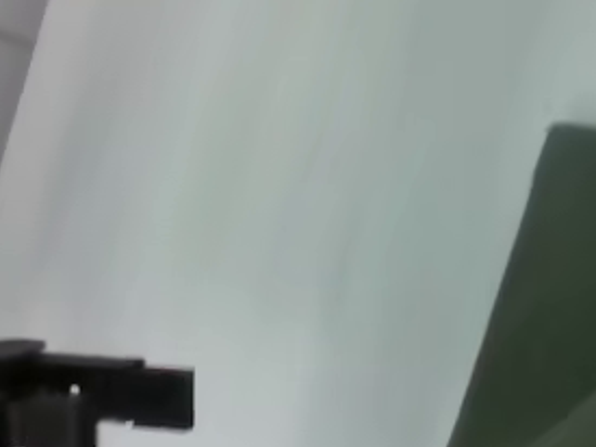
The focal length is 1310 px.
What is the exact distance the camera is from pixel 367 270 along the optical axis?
0.500 m

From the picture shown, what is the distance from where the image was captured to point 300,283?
0.538m

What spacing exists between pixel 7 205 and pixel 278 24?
302 mm

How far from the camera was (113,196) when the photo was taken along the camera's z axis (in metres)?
0.717

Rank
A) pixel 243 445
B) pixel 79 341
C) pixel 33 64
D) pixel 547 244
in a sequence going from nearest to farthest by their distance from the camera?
pixel 547 244 < pixel 243 445 < pixel 79 341 < pixel 33 64

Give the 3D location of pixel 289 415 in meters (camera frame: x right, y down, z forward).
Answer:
(-0.003, 0.075, 0.519)

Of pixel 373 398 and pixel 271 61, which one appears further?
pixel 271 61

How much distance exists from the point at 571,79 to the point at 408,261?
0.094 metres

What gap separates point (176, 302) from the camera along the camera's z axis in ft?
2.053

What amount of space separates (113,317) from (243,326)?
131mm

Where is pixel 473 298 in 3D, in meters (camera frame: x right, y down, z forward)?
(0.059, 0.025, 0.442)

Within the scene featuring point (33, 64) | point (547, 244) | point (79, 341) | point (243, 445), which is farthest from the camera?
point (33, 64)

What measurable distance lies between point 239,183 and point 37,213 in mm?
235

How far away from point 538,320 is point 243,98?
0.833 ft

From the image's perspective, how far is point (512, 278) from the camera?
0.423 meters

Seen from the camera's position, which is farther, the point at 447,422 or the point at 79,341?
the point at 79,341

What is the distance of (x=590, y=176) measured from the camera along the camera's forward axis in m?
0.404

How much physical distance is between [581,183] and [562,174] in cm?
1.1

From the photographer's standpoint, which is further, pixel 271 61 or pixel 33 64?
pixel 33 64

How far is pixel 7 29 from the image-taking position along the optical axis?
93.8 cm

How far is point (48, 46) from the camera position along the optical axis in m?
0.856

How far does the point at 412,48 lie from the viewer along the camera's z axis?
513mm

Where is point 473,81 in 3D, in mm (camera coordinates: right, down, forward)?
(63, -52, 474)
